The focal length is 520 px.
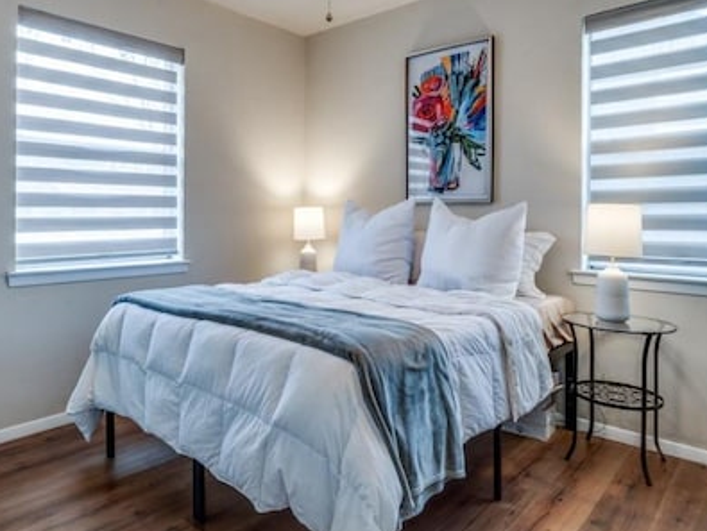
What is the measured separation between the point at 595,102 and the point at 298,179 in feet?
6.96

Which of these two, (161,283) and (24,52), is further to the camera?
(161,283)

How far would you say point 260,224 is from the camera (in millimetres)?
3903

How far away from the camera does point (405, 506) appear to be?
1611 mm

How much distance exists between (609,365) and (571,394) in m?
0.26

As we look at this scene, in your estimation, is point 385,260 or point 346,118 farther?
point 346,118

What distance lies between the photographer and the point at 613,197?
3.00m

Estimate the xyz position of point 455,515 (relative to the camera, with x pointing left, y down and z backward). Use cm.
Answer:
(-38, 97, -221)

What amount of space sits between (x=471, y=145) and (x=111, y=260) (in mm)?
2354

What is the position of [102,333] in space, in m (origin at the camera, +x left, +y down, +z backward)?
(1.18, 0.32, -2.33)

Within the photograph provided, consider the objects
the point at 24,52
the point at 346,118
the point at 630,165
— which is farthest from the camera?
the point at 346,118

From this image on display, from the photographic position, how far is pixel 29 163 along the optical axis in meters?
2.53

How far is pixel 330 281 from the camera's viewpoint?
3.05 m

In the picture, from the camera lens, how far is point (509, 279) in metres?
2.83

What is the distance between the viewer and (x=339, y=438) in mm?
1503

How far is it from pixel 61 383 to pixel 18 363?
0.28m

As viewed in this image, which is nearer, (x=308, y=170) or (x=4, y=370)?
(x=4, y=370)

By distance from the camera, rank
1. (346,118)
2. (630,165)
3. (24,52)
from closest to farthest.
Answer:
(24,52) → (630,165) → (346,118)

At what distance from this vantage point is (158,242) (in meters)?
3.24

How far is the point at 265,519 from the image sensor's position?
6.76 feet

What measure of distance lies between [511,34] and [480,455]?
238cm

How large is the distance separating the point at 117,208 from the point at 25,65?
0.92m

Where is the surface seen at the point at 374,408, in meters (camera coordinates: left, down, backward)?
(-0.05, 0.41, -1.56)
